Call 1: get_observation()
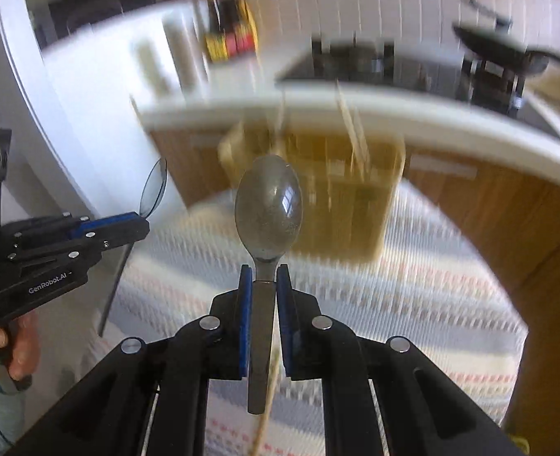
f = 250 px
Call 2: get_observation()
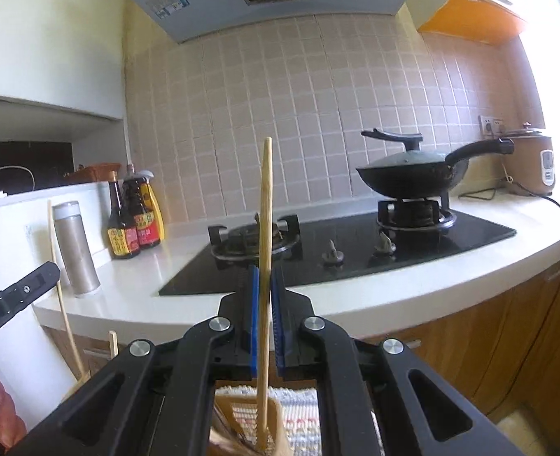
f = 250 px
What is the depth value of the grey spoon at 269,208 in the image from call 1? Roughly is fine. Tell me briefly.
Around 12 cm.
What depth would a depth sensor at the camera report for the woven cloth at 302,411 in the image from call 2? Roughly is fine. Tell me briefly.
25 cm.
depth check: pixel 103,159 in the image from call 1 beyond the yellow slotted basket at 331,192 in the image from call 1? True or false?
True.
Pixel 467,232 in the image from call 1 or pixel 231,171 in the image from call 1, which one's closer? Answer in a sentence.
Pixel 231,171 in the image from call 1 is in front.
